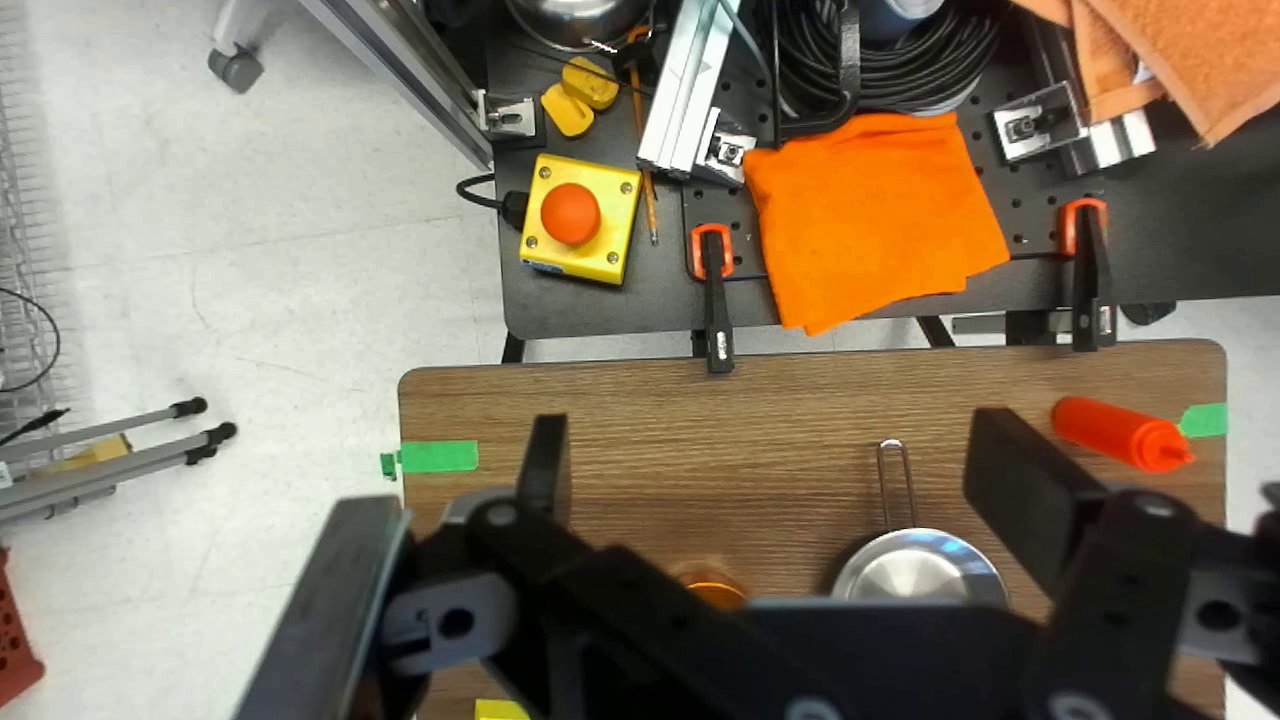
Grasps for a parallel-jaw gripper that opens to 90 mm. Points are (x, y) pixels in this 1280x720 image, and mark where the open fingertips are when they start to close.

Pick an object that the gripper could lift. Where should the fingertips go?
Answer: [[520, 208], [645, 234]]

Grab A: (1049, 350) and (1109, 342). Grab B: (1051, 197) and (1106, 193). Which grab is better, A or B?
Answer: A

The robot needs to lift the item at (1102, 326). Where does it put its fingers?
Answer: [[1039, 280], [1126, 286]]

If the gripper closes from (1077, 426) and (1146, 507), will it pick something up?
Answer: No

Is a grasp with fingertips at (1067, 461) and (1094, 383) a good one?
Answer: No

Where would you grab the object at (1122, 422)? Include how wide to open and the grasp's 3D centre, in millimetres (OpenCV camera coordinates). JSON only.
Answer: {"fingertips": [[1112, 475], [1142, 398]], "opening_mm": 55, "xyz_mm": [325, 52, 487]}

